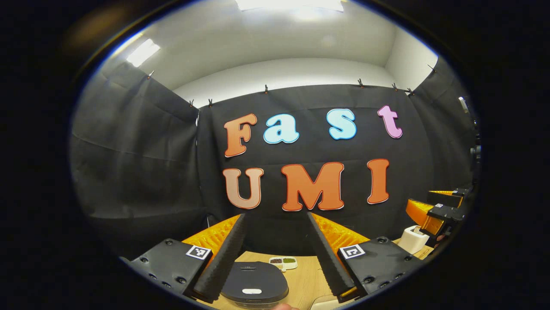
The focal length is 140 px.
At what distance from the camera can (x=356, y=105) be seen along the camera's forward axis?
0.73 metres

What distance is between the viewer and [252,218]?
0.81 m

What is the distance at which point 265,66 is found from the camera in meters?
1.51

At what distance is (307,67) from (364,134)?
4.274ft

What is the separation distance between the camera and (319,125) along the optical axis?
0.79m

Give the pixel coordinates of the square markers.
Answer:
[198, 252]

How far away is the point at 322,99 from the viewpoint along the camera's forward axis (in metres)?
0.83

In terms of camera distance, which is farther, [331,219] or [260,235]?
[260,235]

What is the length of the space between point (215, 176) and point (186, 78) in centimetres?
229.0

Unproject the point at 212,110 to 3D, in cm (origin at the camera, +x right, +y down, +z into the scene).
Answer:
(-60.1, -51.0, 115.9)

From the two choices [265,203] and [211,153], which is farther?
[211,153]

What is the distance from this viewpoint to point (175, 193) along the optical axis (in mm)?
704

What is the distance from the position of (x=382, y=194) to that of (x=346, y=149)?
364 millimetres

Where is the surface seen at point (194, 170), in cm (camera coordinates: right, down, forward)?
(-63.8, 12.7, 95.4)

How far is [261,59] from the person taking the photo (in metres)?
1.60

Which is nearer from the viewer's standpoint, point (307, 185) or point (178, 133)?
point (307, 185)

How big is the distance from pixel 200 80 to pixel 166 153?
1.92 metres

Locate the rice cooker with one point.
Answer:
(254, 284)

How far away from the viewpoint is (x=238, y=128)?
3.239ft
